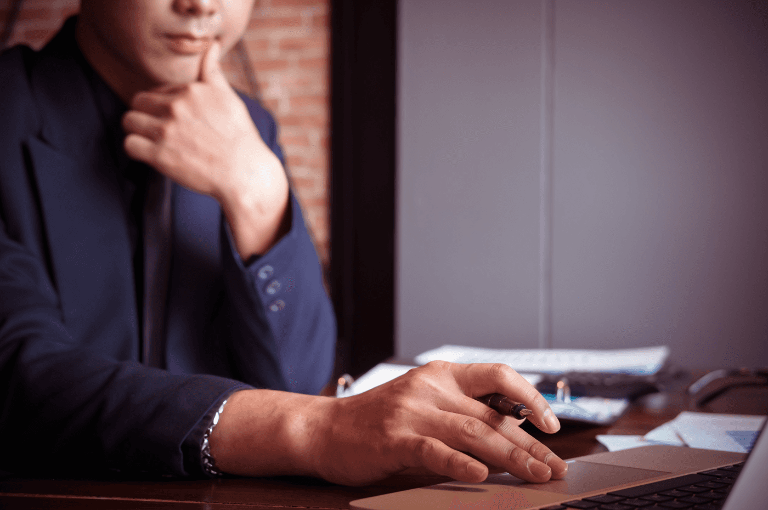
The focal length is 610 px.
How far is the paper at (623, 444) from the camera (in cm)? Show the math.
Edges: (600, 443), (658, 443)
Real size ≈ 6.5 cm
Size in the image = 658 − 600 = 58 px
Depth = focal length × real size ÷ size in the image = 610 × 6.5 ÷ 58 = 68.4 cm
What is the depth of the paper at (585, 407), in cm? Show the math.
Edges: (542, 396), (628, 402)
Real size ≈ 11.1 cm
Size in the image = √((628 − 542)² + (402 − 396)²) = 86 px
Depth = focal length × real size ÷ size in the image = 610 × 11.1 ÷ 86 = 78.7 cm
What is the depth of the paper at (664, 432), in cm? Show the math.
Edges: (643, 437), (683, 441)
Real size ≈ 4.7 cm
Size in the image = √((683 − 643)² + (441 − 437)²) = 40 px
Depth = focal length × real size ÷ size in the image = 610 × 4.7 ÷ 40 = 71.7 cm
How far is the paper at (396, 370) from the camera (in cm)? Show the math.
Edges: (337, 388), (539, 374)
Real size ≈ 32.4 cm
Size in the image = √((539 − 337)² + (388 − 374)²) = 202 px
Depth = focal length × real size ÷ size in the image = 610 × 32.4 ÷ 202 = 97.8 cm
